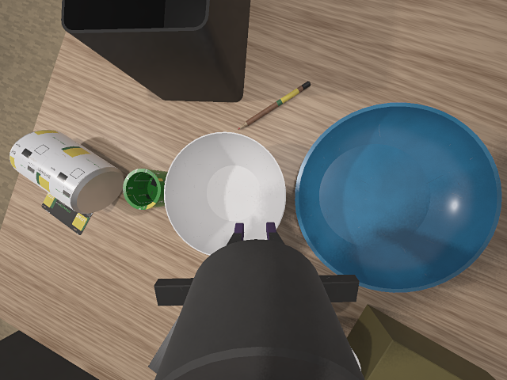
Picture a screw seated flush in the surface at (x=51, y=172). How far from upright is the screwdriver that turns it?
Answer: about 7°
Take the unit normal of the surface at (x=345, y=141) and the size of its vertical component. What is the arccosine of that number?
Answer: about 41°
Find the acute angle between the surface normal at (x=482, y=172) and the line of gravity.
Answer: about 78°
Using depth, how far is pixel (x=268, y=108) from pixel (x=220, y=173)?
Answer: about 10.9 cm
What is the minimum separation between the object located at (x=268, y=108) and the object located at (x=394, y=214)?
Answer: about 7.4 cm
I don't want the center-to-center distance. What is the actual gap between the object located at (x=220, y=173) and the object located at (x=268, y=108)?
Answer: about 4.1 cm
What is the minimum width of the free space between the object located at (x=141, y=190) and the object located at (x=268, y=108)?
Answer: about 11.5 cm
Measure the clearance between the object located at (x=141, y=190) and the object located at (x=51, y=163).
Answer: about 2.8 cm
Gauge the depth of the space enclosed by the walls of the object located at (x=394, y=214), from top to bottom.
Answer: about 4.6 cm
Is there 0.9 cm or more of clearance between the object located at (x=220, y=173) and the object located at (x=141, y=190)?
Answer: yes
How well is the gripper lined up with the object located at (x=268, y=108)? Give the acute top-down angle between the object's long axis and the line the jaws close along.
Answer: about 29°
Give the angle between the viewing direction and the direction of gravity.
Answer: about 8°
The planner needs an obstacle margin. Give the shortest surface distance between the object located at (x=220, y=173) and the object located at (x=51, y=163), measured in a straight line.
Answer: about 9.1 cm
